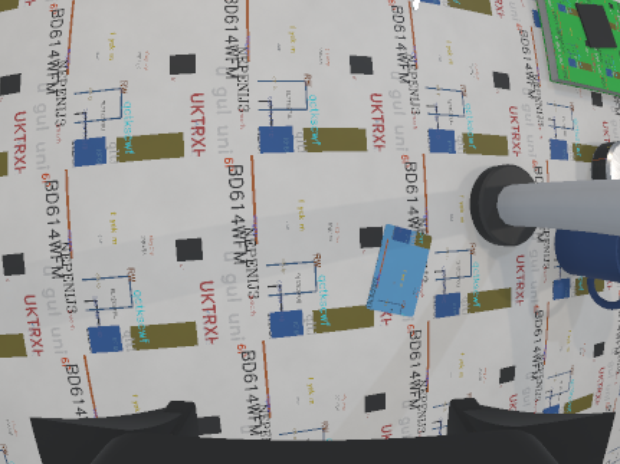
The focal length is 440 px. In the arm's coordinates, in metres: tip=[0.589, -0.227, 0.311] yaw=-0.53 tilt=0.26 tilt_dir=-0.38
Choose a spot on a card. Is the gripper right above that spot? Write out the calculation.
Card: pixel (399, 270)
Spot straight below the gripper: (243, 285)
Offset right in the picture ≈ 0.154 m
Offset up in the picture ≈ 0.008 m
Picture right, in the arm's axes = (cos(yaw), sin(yaw)) = (cos(-0.53), sin(-0.53)) = (0.863, -0.506)
Picture up, in the arm's axes = (-sin(yaw), cos(yaw)) = (0.506, 0.863)
Move = offset right × picture right + offset up × picture up = 0.154 × (0.863, -0.506) + 0.008 × (0.506, 0.863) = (0.137, -0.071) m
New position = tip + move = (0.589, -0.227) + (0.137, -0.071) = (0.726, -0.298) m
Distance to move = √(0.137² + (-0.071)²) = 0.154 m
Lined up (within 0.02 m)? 0.154 ≥ 0.02, so no
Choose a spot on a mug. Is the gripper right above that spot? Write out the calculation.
Mug: pixel (603, 260)
Spot straight below the gripper: (243, 285)
Offset right in the picture ≈ 0.371 m
Offset up in the picture ≈ 0.018 m
Picture right, in the arm's axes = (cos(yaw), sin(yaw)) = (cos(-0.53), sin(-0.53)) = (0.863, -0.506)
Picture up, in the arm's axes = (-sin(yaw), cos(yaw)) = (0.506, 0.863)
Move = offset right × picture right + offset up × picture up = 0.371 × (0.863, -0.506) + 0.018 × (0.506, 0.863) = (0.329, -0.172) m
New position = tip + move = (0.589, -0.227) + (0.329, -0.172) = (0.918, -0.399) m
Distance to move = √(0.329² + (-0.172)²) = 0.371 m
Lined up (within 0.02 m)? 0.371 ≥ 0.02, so no
